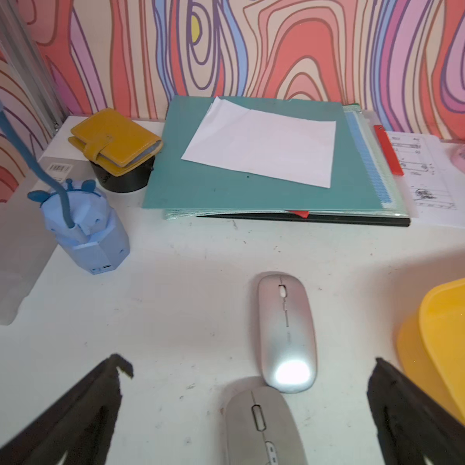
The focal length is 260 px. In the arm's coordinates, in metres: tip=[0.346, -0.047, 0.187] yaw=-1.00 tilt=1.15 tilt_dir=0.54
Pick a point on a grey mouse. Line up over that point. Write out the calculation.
Grey mouse: pixel (259, 426)
Spot straight below the gripper: (231, 417)
Error right in the picture ≈ 0.021 m
Error up in the picture ≈ -0.005 m
Picture right, in the arm's axes = (cos(yaw), sin(yaw)) = (cos(-1.00), sin(-1.00)) = (0.540, -0.841)
Picture up, in the arm's axes = (-sin(yaw), cos(yaw)) = (0.841, 0.540)
Move = error right × picture right + error up × picture up = 0.021 × (0.540, -0.841) + (-0.005) × (0.841, 0.540) = (0.007, -0.020) m
New position = tip + move = (0.346, -0.047) + (0.007, -0.020) = (0.353, -0.067) m
Distance to move = √(0.007² + (-0.020)²) = 0.021 m
Lined up already (within 0.02 m)? 0.021 ≥ 0.02, so no
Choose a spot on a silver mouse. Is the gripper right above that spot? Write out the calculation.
Silver mouse: pixel (287, 331)
Spot straight below the gripper: (231, 417)
Error right in the picture ≈ 0.052 m
Error up in the picture ≈ 0.066 m
Picture right, in the arm's axes = (cos(yaw), sin(yaw)) = (cos(-1.00), sin(-1.00)) = (0.540, -0.841)
Picture up, in the arm's axes = (-sin(yaw), cos(yaw)) = (0.841, 0.540)
Move = error right × picture right + error up × picture up = 0.052 × (0.540, -0.841) + 0.066 × (0.841, 0.540) = (0.084, -0.008) m
New position = tip + move = (0.346, -0.047) + (0.084, -0.008) = (0.430, -0.055) m
Distance to move = √(0.084² + (-0.008)²) = 0.084 m
Lined up (within 0.02 m)? 0.084 ≥ 0.02, so no
